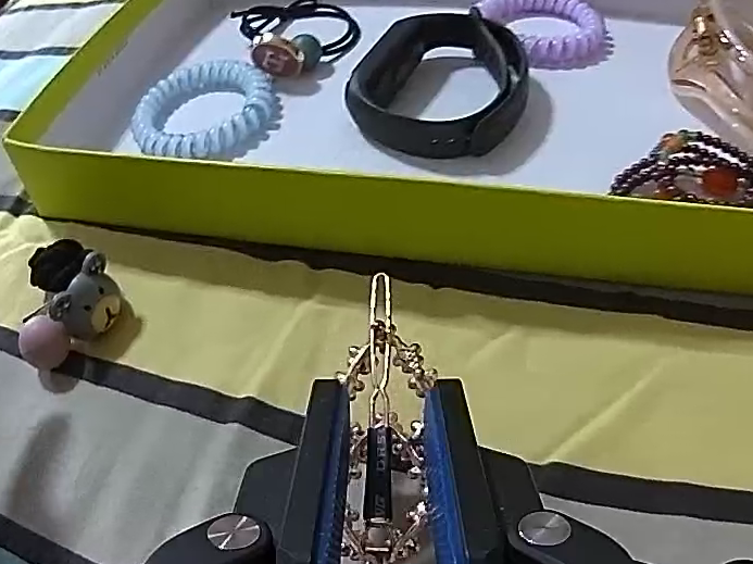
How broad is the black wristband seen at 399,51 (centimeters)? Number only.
5.8
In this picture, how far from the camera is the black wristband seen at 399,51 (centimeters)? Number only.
21.9
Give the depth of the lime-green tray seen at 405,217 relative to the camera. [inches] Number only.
6.5
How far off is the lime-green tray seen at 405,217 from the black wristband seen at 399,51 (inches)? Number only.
3.1
